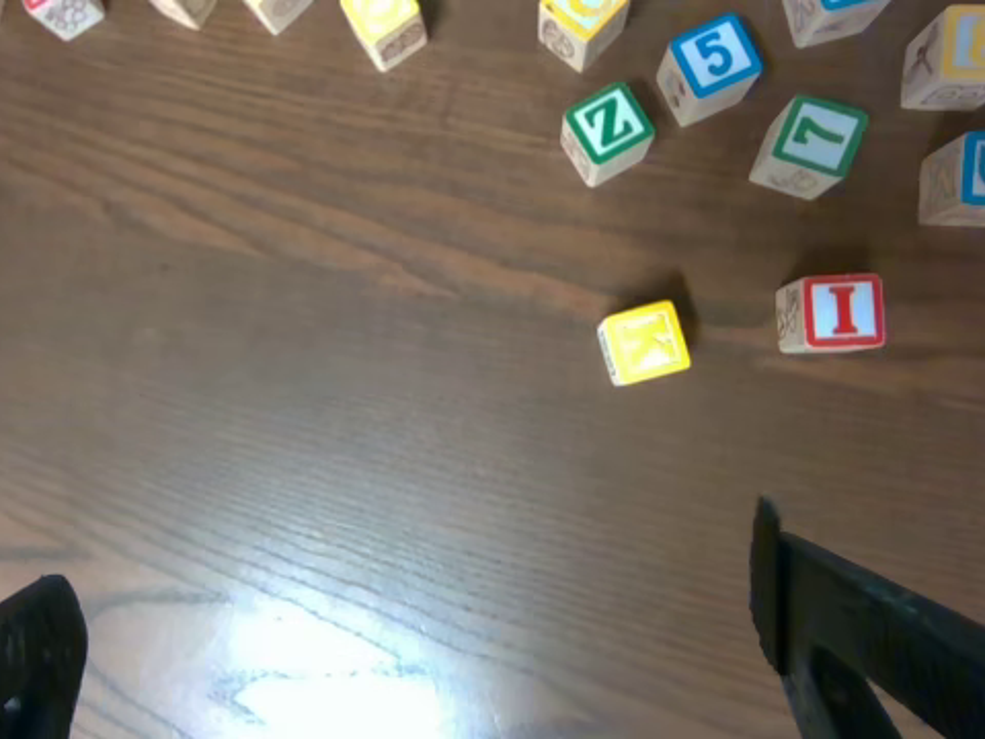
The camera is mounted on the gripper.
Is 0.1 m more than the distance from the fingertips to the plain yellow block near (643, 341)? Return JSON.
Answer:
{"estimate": false}
